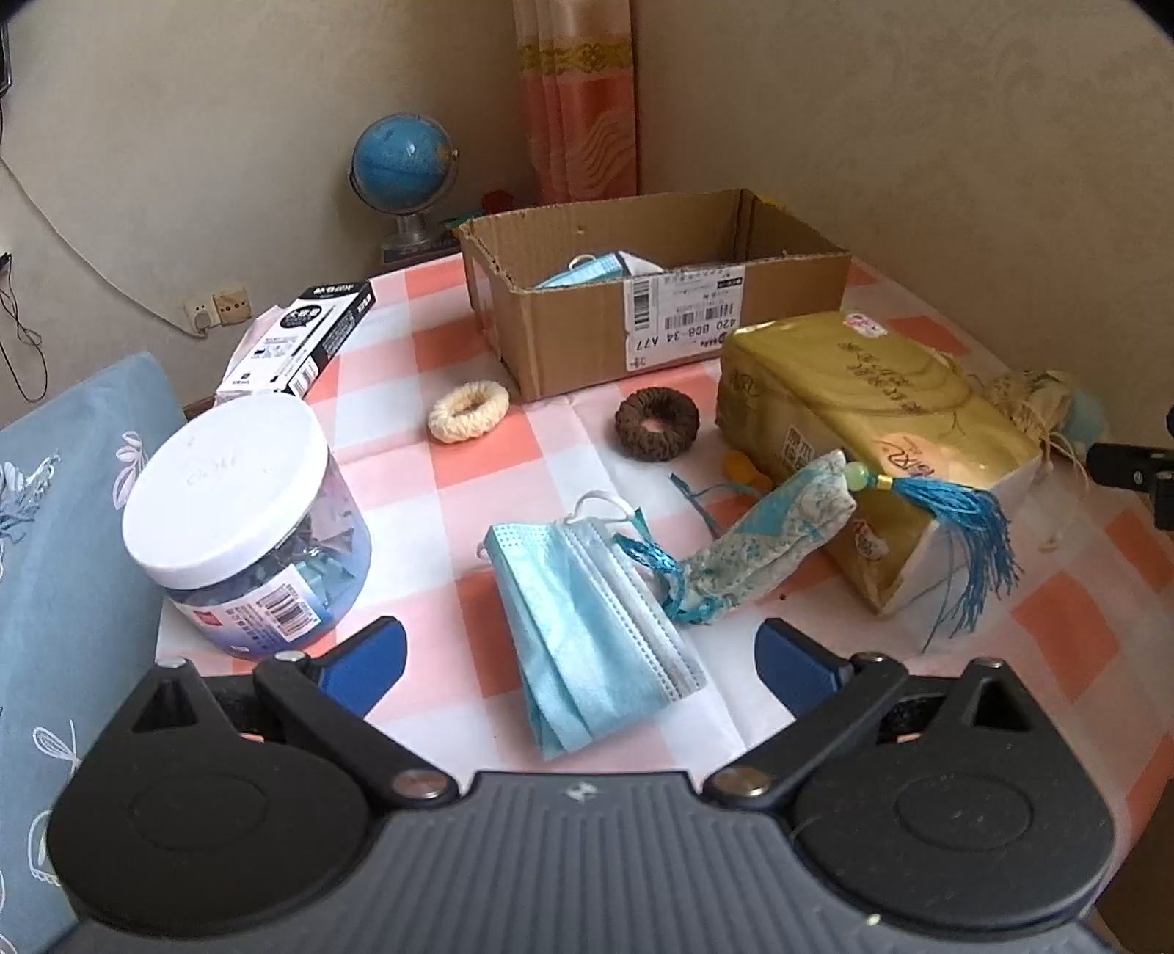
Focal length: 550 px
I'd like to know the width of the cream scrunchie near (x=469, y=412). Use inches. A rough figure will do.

roughly 2 in

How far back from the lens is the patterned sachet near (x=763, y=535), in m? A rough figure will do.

About 0.17 m.

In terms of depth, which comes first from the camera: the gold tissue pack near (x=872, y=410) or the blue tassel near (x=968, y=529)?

That would be the blue tassel.

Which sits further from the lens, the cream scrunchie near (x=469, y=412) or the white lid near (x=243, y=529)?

the cream scrunchie

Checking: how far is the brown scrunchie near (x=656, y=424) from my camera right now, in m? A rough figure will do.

Looks like 0.28 m.

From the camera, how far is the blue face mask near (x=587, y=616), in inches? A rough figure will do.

Roughly 7 in from the viewpoint.

